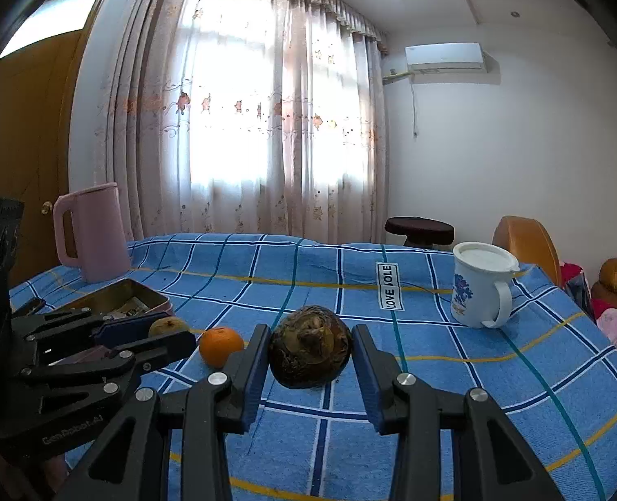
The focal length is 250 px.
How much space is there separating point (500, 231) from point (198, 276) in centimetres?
159.9

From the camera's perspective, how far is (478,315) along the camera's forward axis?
268mm

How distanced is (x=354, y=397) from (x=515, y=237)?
1228 millimetres

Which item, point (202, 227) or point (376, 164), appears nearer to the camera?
point (202, 227)

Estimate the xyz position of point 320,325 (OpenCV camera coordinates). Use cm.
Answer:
(0.5, 3.3, 10.8)

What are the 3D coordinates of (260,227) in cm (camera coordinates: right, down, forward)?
(-29.5, -14.3, 153.9)

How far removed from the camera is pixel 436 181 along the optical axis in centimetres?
214.7

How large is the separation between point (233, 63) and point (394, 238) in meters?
2.086

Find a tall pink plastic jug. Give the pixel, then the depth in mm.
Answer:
(95, 232), 399 mm

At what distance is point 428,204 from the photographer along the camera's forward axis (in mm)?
2245

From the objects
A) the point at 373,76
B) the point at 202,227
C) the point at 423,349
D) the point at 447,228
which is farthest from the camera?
the point at 373,76

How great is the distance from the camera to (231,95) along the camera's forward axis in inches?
45.53

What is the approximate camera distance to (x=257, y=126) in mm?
1342

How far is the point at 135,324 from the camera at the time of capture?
0.130 m

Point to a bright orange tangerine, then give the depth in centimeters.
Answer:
[220, 347], 21.9 centimeters

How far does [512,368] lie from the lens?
0.184 meters

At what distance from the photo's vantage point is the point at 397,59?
1992mm

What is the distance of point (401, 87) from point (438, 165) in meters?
0.942

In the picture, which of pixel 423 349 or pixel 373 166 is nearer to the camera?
pixel 423 349
